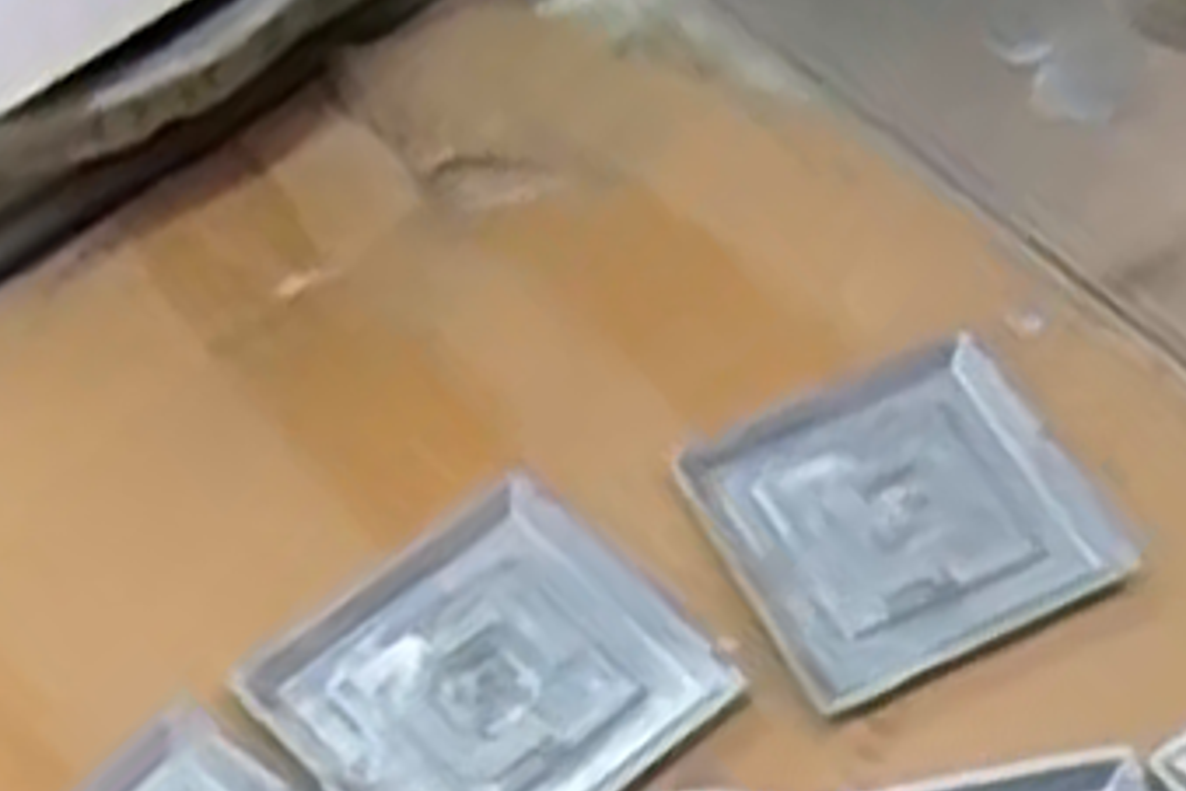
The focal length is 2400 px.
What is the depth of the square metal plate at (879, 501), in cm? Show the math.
Edges: (743, 597), (1061, 443)
Physical size ≈ 9.0 cm
Size in the image = sqrt((1061 - 743)^2 + (597 - 443)^2) = 353 px
Distance = focal length * physical size / size in the image = 2400 * 9.0 / 353 = 61.2 cm
